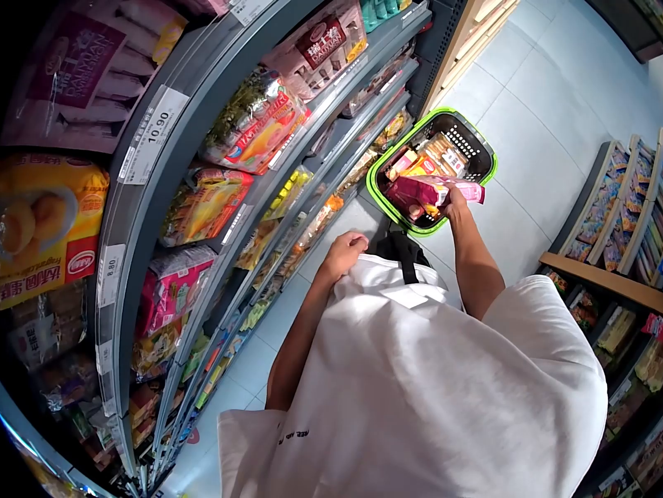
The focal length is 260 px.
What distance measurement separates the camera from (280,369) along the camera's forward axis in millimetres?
397

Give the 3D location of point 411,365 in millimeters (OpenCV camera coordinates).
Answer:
(75, 112, 218)

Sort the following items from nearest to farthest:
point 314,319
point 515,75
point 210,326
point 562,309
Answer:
point 562,309, point 314,319, point 210,326, point 515,75

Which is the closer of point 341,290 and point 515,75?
point 341,290

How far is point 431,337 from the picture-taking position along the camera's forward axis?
26.6 cm

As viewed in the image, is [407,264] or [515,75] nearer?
[407,264]

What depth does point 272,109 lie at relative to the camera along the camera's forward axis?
12.84 inches

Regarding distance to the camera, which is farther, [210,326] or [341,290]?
[210,326]

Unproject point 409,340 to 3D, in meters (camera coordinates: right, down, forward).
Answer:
(0.085, 0.101, 0.260)

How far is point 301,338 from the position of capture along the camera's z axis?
0.419 metres

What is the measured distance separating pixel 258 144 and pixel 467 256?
0.433 meters

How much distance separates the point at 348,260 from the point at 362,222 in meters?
0.997

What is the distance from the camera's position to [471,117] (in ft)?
3.992

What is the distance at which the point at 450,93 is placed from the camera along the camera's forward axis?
1198 millimetres

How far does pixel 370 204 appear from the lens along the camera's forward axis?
141.0cm

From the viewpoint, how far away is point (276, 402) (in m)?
0.376

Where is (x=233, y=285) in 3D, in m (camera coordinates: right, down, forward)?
(-0.338, 0.123, 0.827)

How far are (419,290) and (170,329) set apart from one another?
558mm

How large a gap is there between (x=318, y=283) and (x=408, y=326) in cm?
20.9

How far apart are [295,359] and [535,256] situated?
162.7cm

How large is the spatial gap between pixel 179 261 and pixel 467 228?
23.18 inches

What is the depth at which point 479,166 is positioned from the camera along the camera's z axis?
1.015 meters

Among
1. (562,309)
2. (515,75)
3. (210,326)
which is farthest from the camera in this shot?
(515,75)
